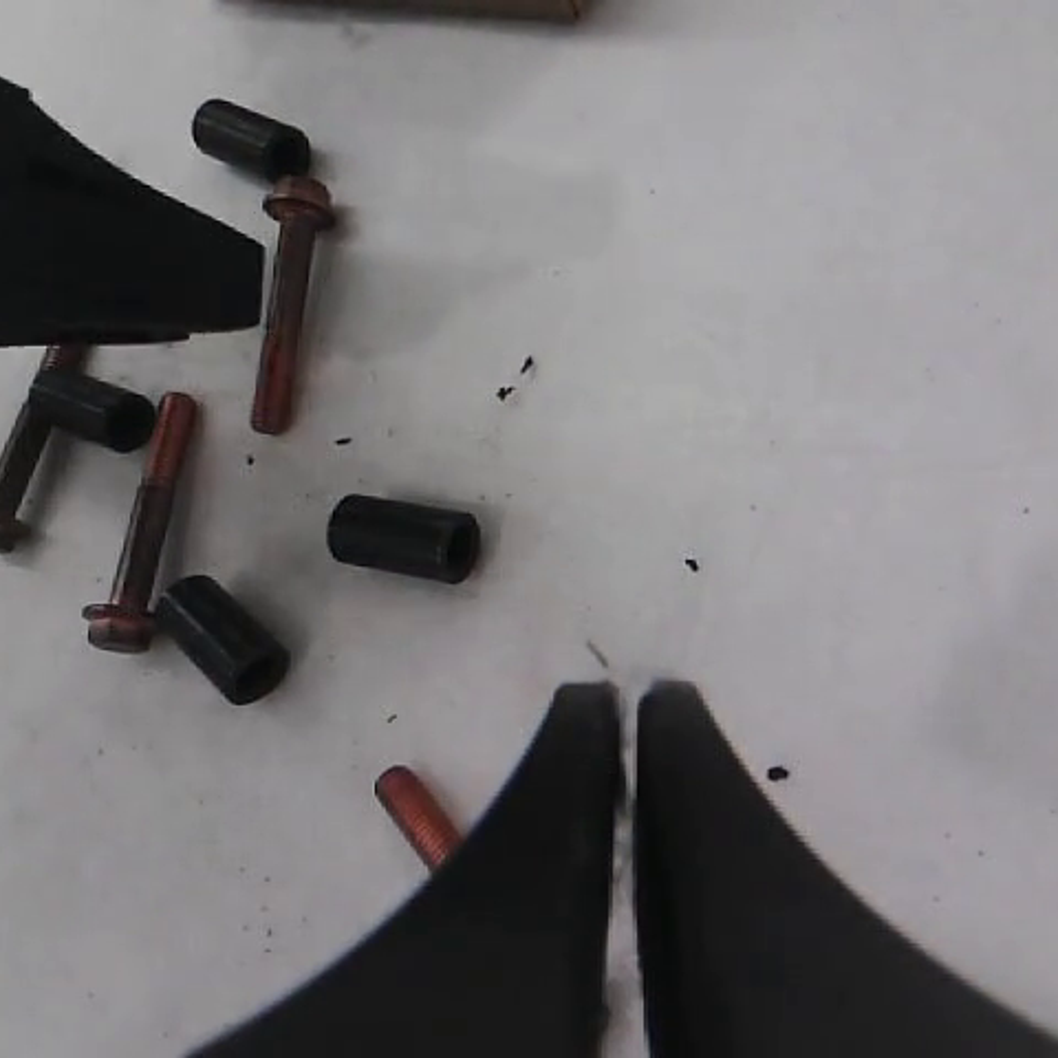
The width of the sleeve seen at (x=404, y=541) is 1.8 centimetres.
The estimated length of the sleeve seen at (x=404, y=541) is 3.9 centimetres.
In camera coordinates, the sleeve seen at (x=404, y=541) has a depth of 26.5 centimetres.
